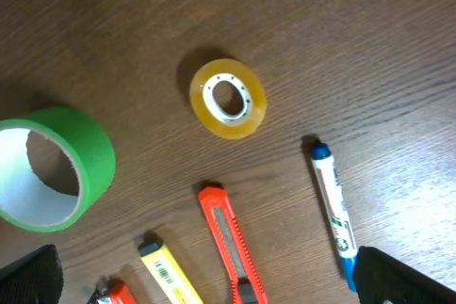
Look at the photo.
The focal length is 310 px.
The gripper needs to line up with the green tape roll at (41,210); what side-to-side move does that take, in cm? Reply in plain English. The lateral move that lines the hand up with the green tape roll at (41,210) is 13.9 cm to the left.
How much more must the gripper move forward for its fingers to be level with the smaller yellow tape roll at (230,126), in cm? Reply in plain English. Depth-wise, along the approach, the smaller yellow tape roll at (230,126) lies in front of the fingers by 14.0 cm.
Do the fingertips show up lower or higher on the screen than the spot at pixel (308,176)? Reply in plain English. The fingertips are lower in the image.
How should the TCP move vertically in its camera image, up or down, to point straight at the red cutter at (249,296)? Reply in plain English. In the camera picture, the jaws need to travel toward the red cutter at (249,296) by going down.
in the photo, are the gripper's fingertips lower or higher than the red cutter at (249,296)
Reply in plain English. In the photo, the gripper's fingertips appear higher than the red cutter at (249,296).
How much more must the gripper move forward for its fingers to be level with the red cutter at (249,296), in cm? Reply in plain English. Along the tool axis, the red cutter at (249,296) sits beyond the tool tip by 12.6 cm.
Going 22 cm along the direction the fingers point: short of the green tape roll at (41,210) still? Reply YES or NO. NO
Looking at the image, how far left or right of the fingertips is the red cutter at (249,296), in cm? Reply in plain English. The left-right offset of the red cutter at (249,296) with respect to the end effector is 3.5 cm to the right.
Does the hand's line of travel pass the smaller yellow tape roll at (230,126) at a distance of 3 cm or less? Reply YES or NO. YES
